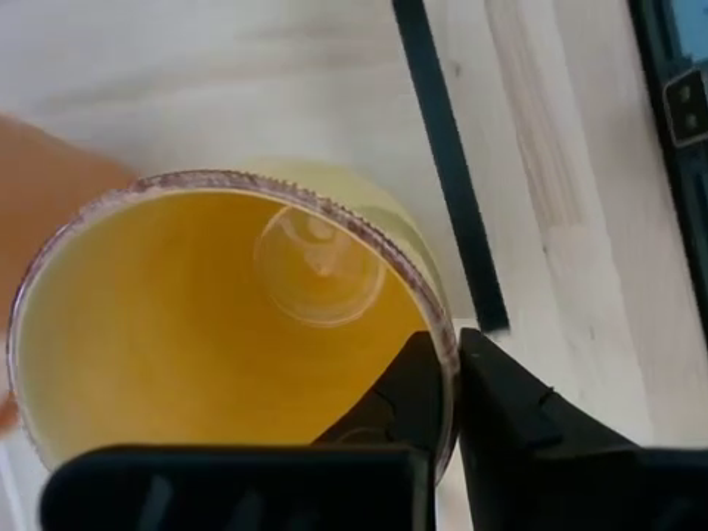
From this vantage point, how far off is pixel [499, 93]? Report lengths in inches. around 13.5 in
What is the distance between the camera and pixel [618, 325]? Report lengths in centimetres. around 33.1 cm
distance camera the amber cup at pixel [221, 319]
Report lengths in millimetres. around 150 mm
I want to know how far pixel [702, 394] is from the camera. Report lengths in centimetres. around 32.1 cm
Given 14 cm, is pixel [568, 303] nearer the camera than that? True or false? false
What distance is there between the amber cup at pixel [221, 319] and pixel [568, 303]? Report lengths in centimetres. around 27.2 cm
